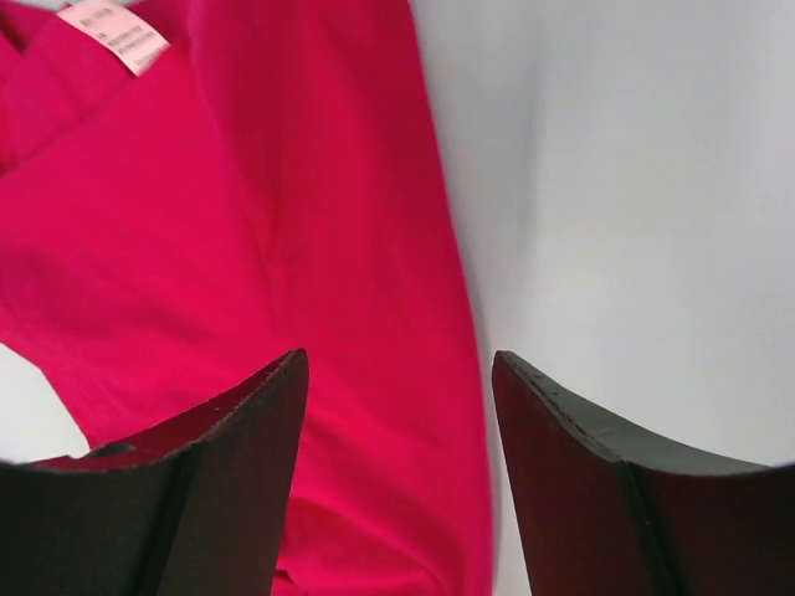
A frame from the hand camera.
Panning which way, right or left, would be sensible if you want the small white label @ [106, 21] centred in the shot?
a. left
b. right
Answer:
a. left
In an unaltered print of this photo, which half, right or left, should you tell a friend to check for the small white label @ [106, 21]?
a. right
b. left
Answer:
b. left
